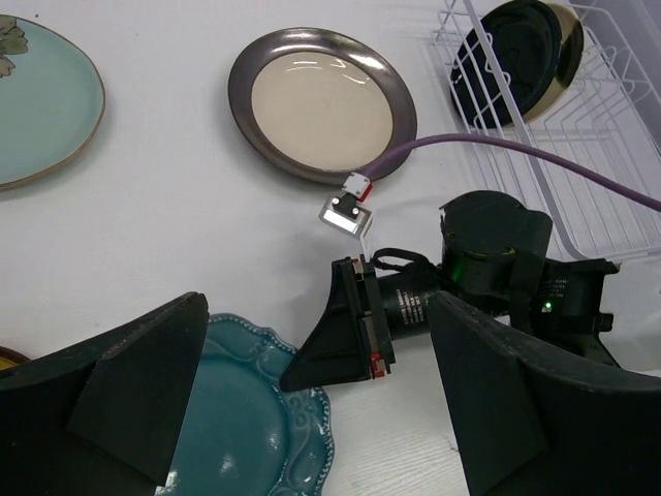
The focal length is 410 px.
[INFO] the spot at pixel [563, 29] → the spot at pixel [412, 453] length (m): 0.48
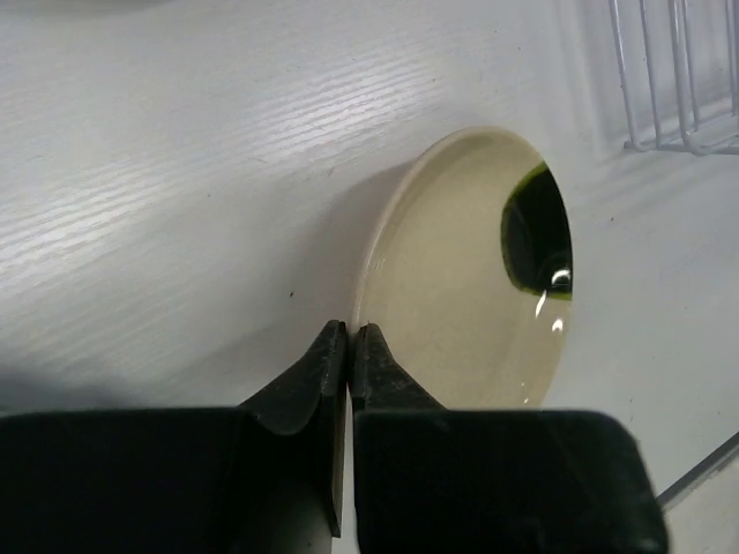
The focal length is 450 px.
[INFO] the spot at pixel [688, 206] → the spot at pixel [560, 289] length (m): 0.11
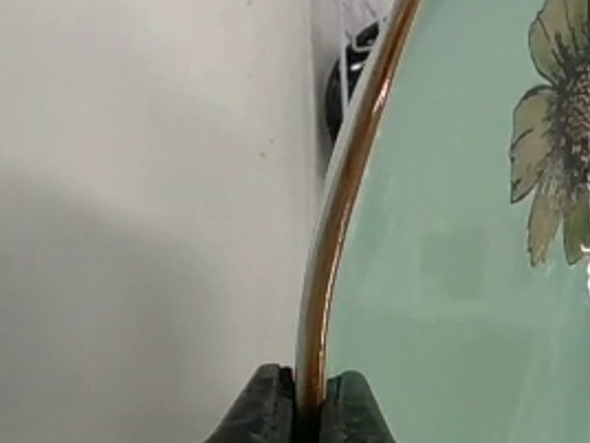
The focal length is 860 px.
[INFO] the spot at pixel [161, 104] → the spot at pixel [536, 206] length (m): 0.22
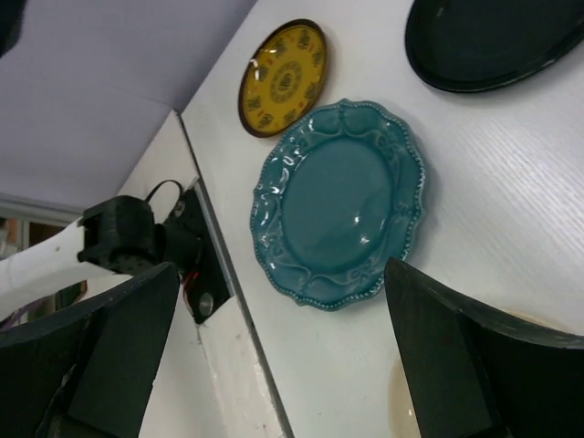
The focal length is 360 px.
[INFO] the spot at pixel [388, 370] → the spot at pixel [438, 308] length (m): 0.23
